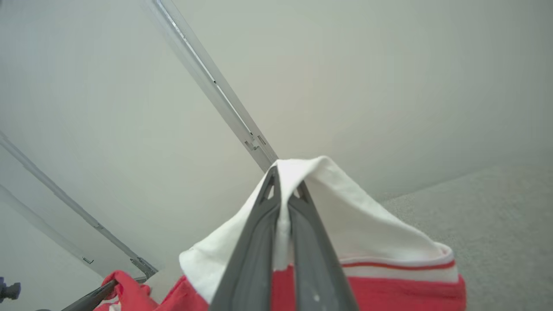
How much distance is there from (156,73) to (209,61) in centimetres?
17.8

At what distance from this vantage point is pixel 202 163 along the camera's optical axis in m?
0.74

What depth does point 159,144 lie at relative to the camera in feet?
2.44

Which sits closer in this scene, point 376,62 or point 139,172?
point 376,62

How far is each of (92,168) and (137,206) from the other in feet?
0.79

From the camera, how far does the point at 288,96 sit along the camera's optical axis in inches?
22.35

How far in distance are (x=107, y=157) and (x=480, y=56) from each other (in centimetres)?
119.5

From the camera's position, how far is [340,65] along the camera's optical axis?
0.51 meters

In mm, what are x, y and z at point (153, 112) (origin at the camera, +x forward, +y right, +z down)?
(682, -398, -135)

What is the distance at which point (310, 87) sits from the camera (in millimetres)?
545

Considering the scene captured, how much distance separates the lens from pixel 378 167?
2.014 ft

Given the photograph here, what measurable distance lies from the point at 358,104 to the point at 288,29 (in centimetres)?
24.9

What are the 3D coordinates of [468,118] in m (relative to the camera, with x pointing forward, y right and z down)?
(0.503, 0.466, -0.089)

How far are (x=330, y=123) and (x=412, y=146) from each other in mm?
225

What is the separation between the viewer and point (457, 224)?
0.841 ft

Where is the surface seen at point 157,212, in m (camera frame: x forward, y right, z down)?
(0.936, -0.526, 0.258)

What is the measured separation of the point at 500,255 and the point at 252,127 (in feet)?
1.83

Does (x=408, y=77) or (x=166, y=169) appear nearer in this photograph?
(x=408, y=77)

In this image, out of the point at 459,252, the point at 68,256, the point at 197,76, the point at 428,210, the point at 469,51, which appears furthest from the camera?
the point at 68,256

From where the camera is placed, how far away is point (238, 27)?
0.51 metres

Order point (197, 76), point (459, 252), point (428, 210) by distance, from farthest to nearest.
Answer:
point (197, 76) → point (428, 210) → point (459, 252)

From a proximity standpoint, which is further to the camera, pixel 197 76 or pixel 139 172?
pixel 139 172

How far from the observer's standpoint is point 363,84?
1.693 feet
